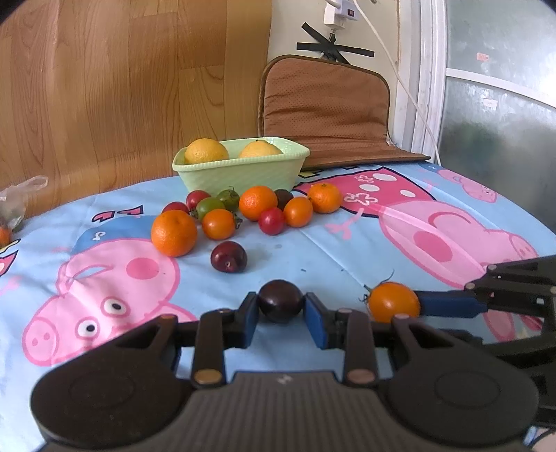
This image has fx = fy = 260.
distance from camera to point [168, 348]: 75 mm
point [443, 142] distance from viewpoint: 564 mm
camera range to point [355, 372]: 60 mm
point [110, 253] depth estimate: 213 mm
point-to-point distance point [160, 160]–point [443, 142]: 681 mm
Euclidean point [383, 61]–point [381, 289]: 679 mm
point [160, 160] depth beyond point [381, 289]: 289 mm
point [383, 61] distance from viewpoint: 544 mm
